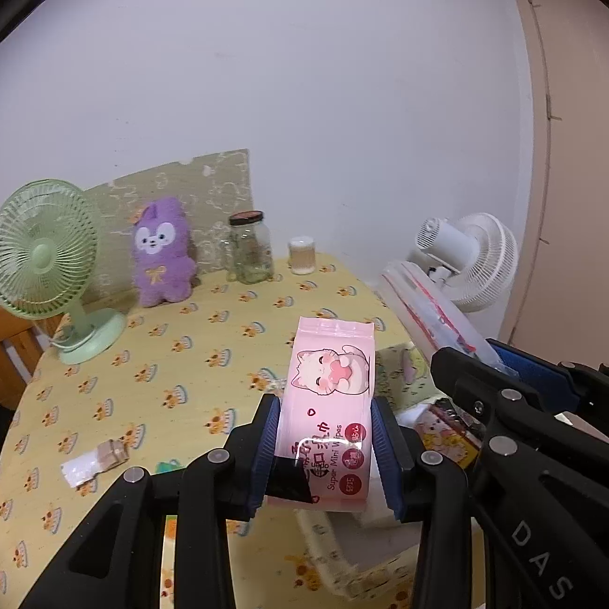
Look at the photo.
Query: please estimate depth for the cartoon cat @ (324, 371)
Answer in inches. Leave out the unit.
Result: 5.0
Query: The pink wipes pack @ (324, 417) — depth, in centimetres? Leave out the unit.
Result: 11.4
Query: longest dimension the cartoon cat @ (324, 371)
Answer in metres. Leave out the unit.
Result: 0.032
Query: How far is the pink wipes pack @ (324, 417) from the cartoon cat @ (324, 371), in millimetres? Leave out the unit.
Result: 22
